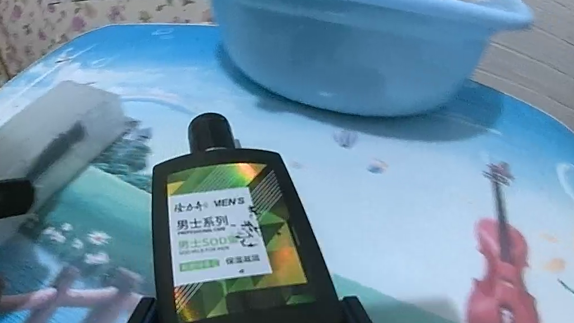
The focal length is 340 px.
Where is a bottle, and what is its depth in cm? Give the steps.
Pixel: (236, 249)
Endpoints: (153, 248), (310, 225)
Size in pixels = √((310 − 153)² + (248 − 225)²) = 159 px
Physical size ≈ 5.5 cm
Distance from the camera = focal length × physical size / size in pixels = 340 × 5.5 / 159 = 11.8 cm
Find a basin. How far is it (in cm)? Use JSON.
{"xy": [342, 54], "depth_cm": 15.2}
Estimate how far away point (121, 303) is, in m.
0.130
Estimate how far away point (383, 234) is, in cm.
14.6
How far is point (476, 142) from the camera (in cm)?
19.0
